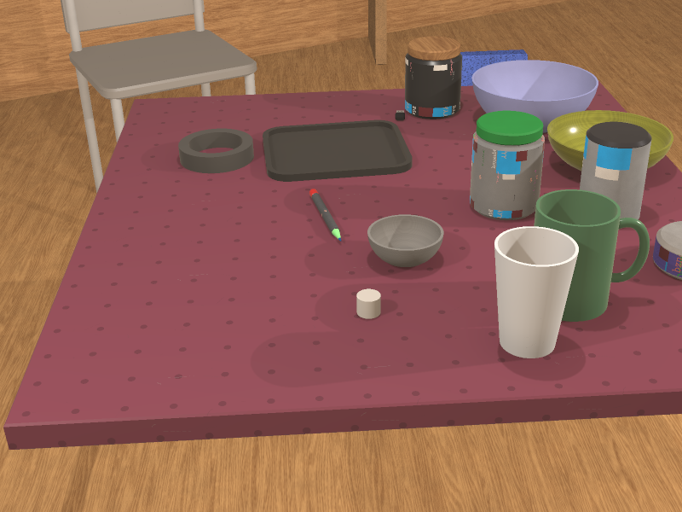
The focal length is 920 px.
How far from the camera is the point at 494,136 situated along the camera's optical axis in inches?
42.43

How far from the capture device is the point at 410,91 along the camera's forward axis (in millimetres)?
1415

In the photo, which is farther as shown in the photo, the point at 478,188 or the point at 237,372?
the point at 478,188

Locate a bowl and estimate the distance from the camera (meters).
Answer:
(405, 238), 1.071 meters

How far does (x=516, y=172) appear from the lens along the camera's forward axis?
1.09 metres

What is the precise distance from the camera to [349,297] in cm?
98.2

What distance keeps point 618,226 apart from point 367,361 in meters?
0.28

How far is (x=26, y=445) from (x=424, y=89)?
81.8cm

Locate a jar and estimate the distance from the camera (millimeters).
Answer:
(506, 165), 1085 millimeters

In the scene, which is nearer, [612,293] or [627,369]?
[627,369]

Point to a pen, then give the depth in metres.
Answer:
(325, 213), 1.131 metres

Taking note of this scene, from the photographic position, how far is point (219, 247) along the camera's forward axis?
1083 mm

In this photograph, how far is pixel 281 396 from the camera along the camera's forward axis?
0.84 m

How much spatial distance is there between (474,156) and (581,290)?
0.26m

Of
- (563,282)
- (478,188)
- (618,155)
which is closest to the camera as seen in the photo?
(563,282)

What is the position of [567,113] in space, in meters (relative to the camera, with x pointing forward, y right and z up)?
(1.297, 0.318, 0.200)

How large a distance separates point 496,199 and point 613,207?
0.21 metres

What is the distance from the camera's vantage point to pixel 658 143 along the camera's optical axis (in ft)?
4.11

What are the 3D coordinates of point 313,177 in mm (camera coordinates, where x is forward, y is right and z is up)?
(1238, -37, 106)

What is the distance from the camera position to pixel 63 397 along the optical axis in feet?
2.77
